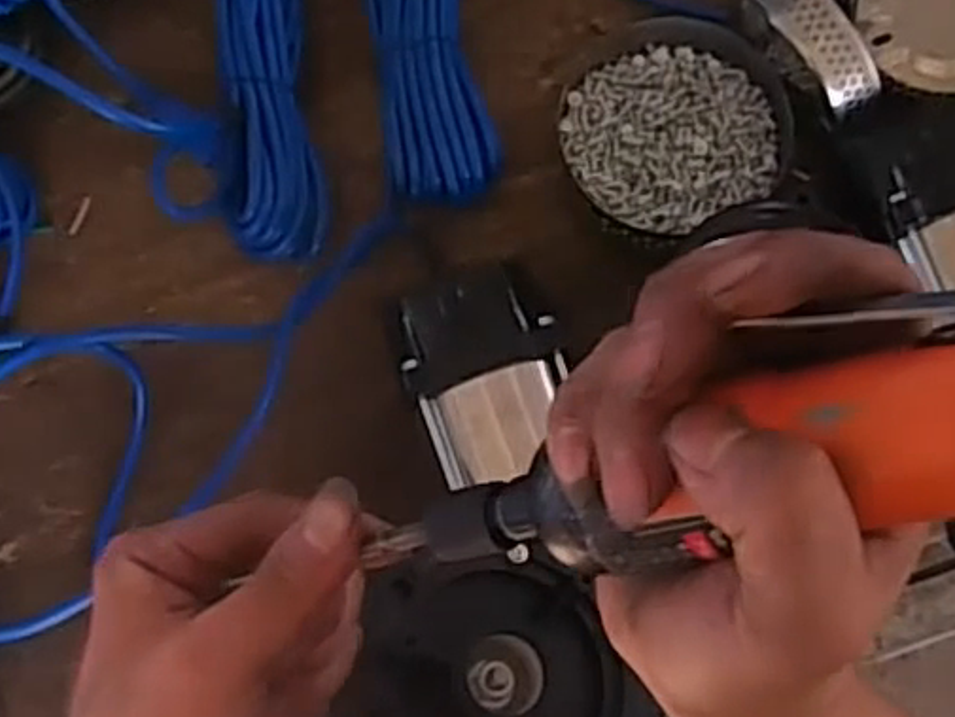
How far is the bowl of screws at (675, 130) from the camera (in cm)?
66.1
